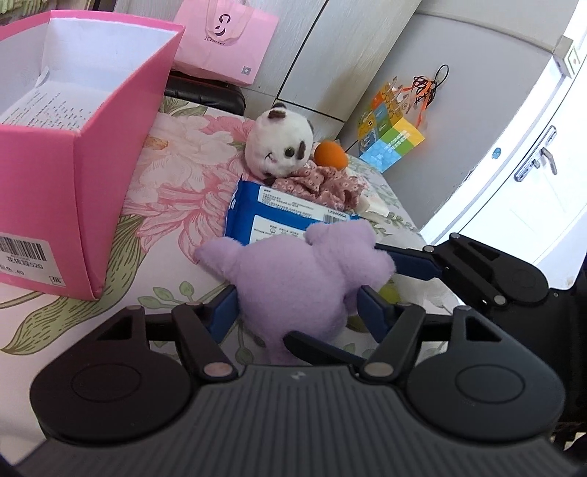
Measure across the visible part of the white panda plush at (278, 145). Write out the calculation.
Physical size ≈ 6.6 cm
Edge pixels: (251, 129), (306, 162)
Size in pixels = sqrt((306 - 251)^2 + (162 - 129)^2) = 64 px
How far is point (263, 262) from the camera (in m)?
0.151
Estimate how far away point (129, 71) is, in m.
0.251
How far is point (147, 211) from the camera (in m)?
0.188
